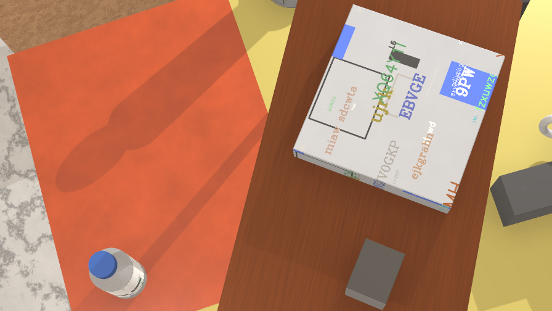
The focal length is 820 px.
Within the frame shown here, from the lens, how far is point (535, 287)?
1.01 m

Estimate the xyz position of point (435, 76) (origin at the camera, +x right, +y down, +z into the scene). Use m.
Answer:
(0.146, -0.072, 0.754)

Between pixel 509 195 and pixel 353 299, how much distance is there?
1.096 feet

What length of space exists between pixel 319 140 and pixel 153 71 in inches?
17.29

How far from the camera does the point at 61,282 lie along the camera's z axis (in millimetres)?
1869

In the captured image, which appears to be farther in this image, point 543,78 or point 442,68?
point 543,78

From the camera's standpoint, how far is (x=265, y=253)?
74.4 cm

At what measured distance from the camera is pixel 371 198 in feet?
2.47

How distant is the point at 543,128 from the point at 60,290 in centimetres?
123.0

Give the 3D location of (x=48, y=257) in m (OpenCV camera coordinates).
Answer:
(-0.520, 0.234, 1.888)

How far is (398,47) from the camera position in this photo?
76.4cm

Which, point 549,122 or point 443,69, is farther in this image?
point 549,122

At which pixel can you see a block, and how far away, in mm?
[374,274], 682 mm

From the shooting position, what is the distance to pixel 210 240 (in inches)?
41.31

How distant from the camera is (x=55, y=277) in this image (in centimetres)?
187.3

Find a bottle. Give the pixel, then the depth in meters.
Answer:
[117,273], 0.939 meters

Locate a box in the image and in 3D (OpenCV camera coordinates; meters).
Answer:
(399, 108), at (0.112, -0.043, 0.747)

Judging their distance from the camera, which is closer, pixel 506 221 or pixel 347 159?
pixel 347 159

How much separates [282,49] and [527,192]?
0.37 meters

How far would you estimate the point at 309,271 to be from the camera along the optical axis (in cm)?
73.7
